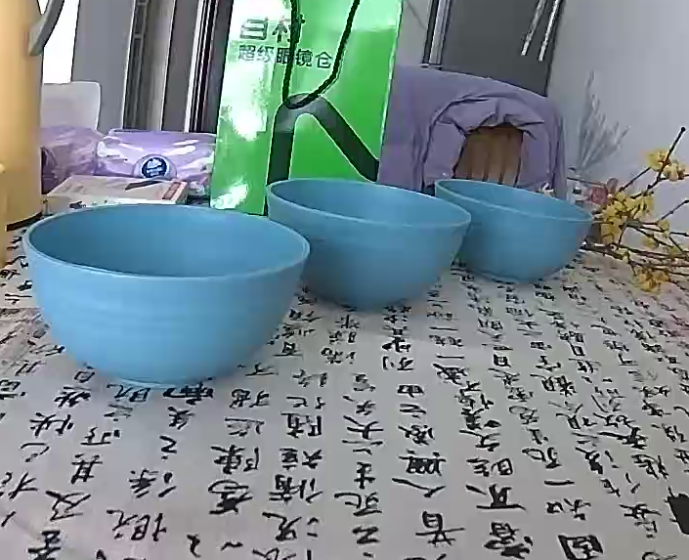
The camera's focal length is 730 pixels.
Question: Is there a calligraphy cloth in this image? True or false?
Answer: true

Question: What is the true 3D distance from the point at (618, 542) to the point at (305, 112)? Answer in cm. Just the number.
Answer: 55.7

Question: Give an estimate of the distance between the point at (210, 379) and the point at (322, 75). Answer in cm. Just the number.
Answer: 43.6

